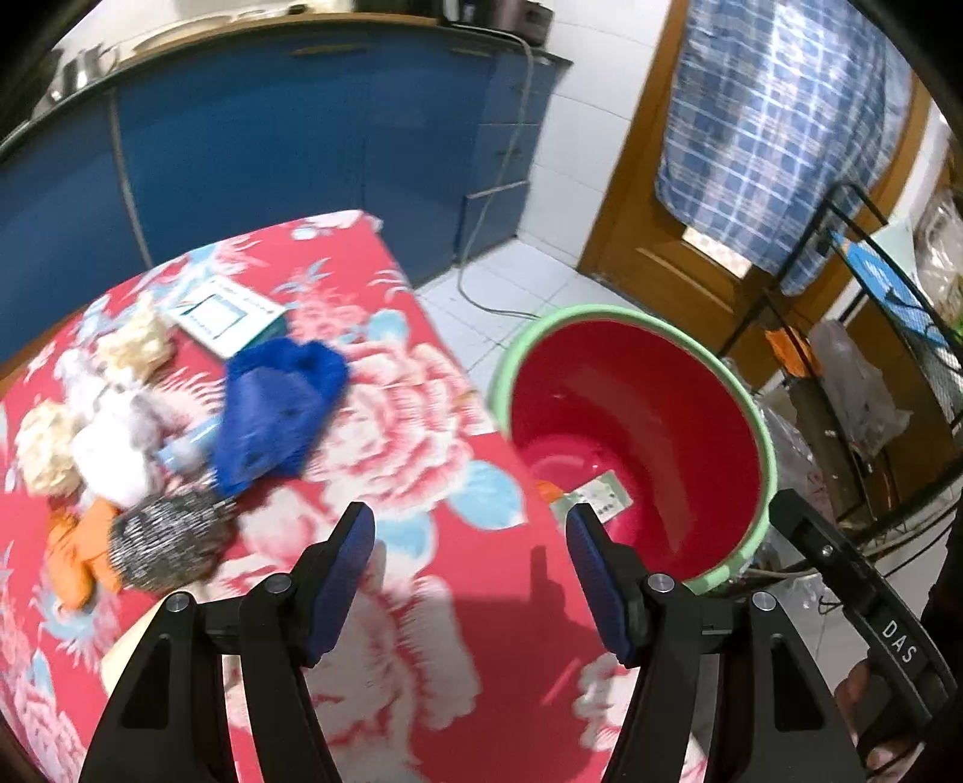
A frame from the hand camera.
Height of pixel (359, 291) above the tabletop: 0.0 cm
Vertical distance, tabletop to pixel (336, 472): 0.0 cm
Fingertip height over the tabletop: 4.2 cm
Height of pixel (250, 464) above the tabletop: 2.5 cm
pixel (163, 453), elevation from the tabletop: 2.0 cm
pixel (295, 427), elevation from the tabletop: 2.3 cm
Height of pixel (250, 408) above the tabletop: 3.6 cm
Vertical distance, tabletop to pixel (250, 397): 3.9 cm
